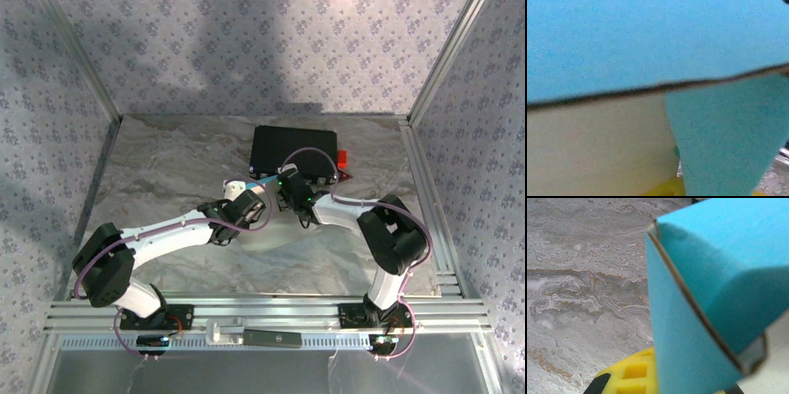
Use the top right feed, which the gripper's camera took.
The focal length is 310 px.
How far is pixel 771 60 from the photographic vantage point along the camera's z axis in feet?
0.130

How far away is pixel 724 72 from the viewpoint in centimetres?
3.8

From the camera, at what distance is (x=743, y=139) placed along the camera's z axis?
4.8 cm

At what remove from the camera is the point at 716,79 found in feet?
0.124

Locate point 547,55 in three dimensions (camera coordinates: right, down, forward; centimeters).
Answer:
(-1.4, -0.5, 4.0)

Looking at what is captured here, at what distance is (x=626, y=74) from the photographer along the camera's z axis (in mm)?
38

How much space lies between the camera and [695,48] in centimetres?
4.2

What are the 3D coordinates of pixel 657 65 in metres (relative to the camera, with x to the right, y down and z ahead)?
(0.000, -0.004, 0.039)

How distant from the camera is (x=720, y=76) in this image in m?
0.038

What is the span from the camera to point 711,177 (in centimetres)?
5.6

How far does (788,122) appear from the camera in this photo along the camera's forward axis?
0.043m
